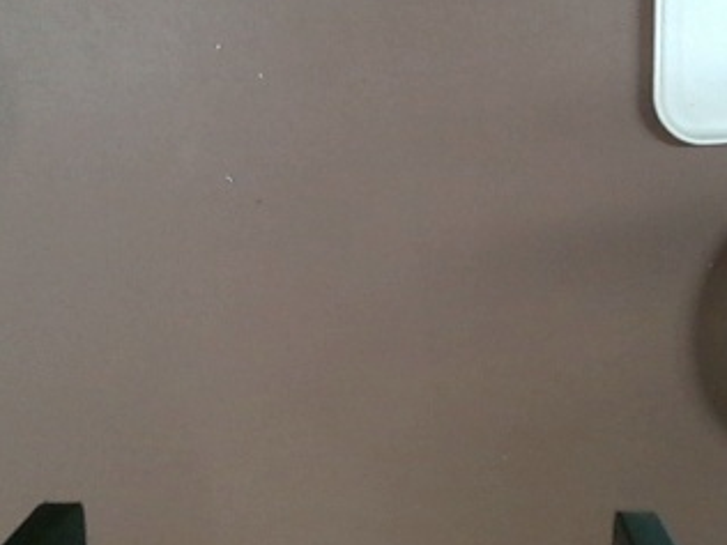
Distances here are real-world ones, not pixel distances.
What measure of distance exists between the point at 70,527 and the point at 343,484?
0.50 meters

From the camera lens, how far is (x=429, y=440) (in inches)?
24.95

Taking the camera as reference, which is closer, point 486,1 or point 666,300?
point 486,1

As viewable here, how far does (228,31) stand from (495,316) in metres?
0.26

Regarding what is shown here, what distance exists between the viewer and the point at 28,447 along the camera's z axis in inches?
24.90

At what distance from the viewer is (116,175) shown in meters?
0.59

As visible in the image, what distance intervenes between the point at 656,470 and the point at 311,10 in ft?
1.32

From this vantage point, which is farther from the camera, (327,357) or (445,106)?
(327,357)

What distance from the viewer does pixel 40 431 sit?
2.067 feet

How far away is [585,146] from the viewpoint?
1.925 feet

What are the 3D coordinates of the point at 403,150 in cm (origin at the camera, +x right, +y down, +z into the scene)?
(2.7, -8.1, 58.7)

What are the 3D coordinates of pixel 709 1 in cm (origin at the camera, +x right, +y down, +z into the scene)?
(22.7, -17.8, 56.3)

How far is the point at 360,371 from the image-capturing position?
622 mm

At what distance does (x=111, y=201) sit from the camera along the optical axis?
1.947 feet

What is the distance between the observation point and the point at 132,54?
57.1 cm

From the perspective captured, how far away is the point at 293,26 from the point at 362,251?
0.15 m

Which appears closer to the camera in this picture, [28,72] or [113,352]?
[28,72]

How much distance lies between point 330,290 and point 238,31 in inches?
7.13

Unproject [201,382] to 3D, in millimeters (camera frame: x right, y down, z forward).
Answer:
(-111, 75, 623)

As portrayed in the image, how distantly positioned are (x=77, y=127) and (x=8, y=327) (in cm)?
14.4

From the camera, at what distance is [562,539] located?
65.3 cm
